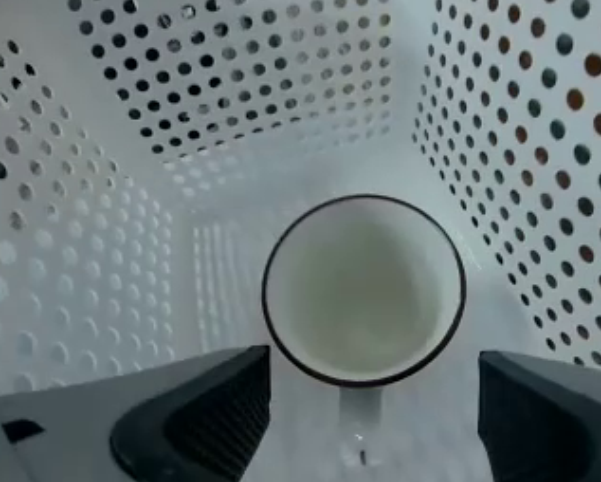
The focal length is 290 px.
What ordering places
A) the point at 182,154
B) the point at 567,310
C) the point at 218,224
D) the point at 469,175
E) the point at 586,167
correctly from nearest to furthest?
the point at 586,167 → the point at 567,310 → the point at 469,175 → the point at 182,154 → the point at 218,224

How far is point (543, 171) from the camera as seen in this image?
10.6 centimetres

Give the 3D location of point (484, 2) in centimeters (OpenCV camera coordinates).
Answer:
(8.7, -12.2, 9.7)

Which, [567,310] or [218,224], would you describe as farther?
[218,224]

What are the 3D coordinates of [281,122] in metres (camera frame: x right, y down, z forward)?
(-0.016, -0.087, 0.205)

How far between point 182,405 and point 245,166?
0.196 metres

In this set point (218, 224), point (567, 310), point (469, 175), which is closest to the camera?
point (567, 310)

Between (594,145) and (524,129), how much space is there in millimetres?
42

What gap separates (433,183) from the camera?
214 millimetres

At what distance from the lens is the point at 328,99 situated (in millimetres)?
196

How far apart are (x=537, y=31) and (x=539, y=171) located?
0.069 metres

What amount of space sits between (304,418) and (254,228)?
0.146m

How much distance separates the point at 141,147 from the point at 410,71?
20.6 cm

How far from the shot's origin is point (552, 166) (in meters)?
0.099

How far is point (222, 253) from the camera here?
0.236 meters

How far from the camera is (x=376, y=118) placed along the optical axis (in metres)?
0.215

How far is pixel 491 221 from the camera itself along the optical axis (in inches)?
6.56

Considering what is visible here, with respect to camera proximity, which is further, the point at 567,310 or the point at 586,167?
the point at 567,310

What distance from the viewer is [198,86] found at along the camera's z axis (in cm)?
17.3

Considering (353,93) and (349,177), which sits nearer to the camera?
(353,93)

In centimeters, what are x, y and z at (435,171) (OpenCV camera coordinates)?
(11.1, -5.7, 21.5)

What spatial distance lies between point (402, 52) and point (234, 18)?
0.117m

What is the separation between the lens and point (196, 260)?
0.775 feet
